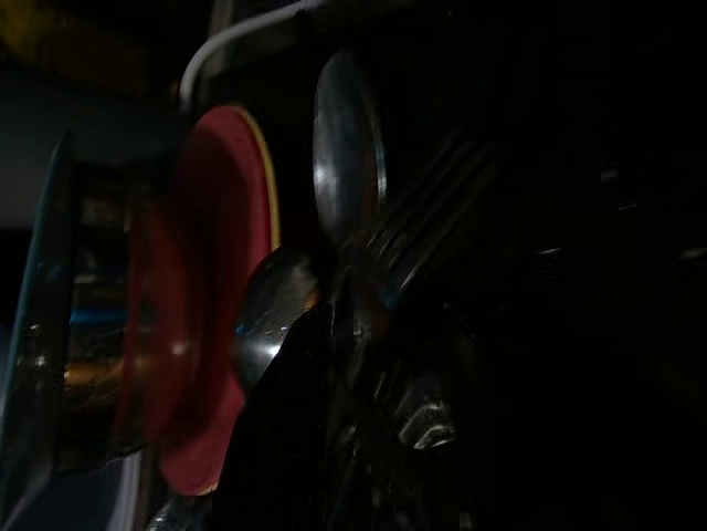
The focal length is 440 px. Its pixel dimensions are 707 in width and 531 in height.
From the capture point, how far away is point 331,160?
13.5 cm

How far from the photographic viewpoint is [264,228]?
204mm

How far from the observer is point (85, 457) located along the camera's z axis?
7.71 inches

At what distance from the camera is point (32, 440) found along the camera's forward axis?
16.9 cm

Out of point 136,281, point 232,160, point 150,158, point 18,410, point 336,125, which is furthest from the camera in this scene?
point 150,158

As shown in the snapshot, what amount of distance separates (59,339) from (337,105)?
0.141 metres

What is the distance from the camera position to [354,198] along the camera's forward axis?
0.122 m

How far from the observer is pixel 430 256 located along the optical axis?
89 millimetres

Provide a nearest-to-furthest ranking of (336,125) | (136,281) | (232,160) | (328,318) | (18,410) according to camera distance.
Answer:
(328,318)
(336,125)
(18,410)
(136,281)
(232,160)

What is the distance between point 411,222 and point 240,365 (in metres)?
0.101

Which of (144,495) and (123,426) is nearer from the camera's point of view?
(123,426)

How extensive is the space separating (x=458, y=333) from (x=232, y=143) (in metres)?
0.206

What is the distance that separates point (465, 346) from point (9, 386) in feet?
0.552

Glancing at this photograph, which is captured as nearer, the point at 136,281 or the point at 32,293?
the point at 32,293

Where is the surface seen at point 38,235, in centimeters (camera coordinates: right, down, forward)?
(-12.1, -1.3, 16.7)

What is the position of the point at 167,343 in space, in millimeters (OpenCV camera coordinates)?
(-88, 36, 209)

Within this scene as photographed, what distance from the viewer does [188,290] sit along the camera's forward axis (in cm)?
22.1

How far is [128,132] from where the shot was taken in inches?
12.70

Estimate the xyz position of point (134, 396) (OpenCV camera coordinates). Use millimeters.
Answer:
(-100, 59, 200)

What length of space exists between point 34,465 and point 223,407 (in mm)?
84

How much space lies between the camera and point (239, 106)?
23.5 centimetres

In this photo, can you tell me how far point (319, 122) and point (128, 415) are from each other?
0.528 ft

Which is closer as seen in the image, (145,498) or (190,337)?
(190,337)
